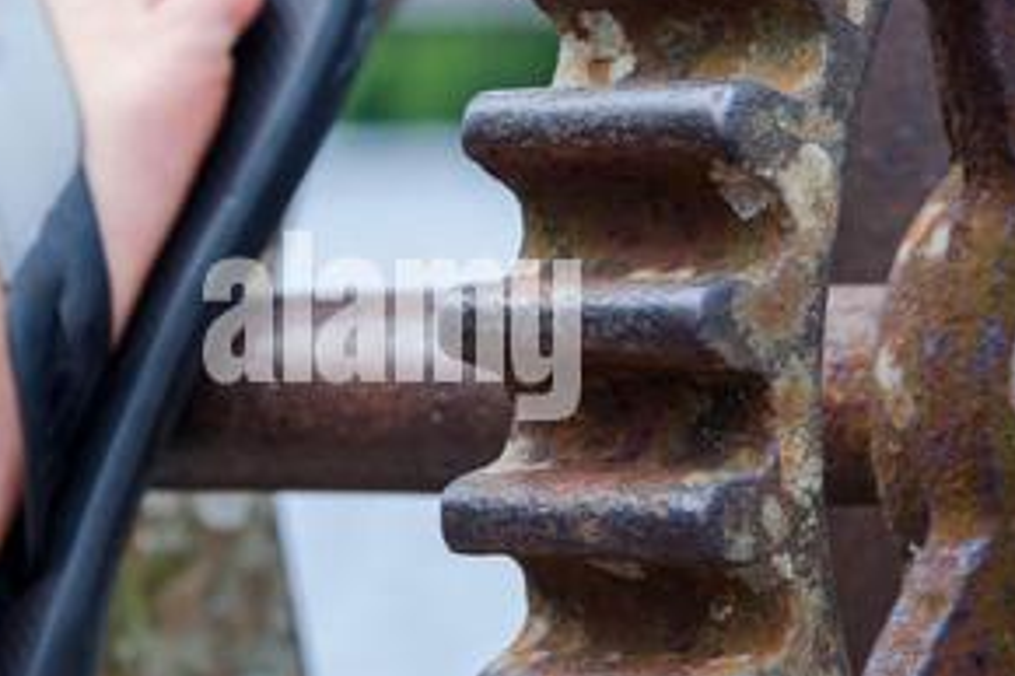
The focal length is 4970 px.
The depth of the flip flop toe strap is 47 in.
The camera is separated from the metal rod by 44 in.
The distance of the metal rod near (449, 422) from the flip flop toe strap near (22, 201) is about 6 in.
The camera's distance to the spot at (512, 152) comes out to 36 in.
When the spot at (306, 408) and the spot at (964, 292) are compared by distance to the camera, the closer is the spot at (964, 292).
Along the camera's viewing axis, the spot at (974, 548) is 38 in out.
